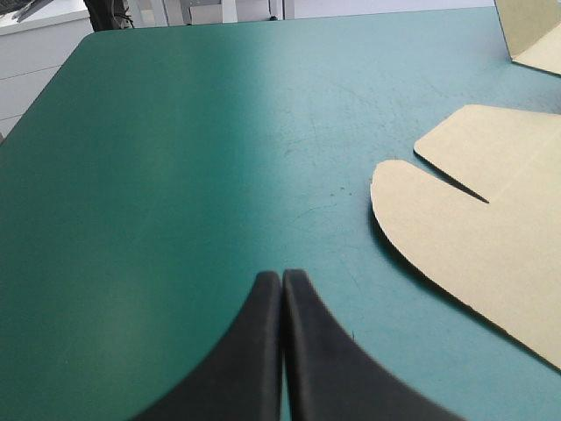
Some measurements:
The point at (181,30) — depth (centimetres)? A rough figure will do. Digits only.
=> 71
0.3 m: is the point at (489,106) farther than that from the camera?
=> yes
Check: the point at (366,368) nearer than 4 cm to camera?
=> no
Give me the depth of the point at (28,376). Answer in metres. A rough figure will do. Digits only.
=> 0.28
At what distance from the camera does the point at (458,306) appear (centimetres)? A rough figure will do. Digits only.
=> 30
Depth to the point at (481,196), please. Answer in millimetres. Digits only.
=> 383
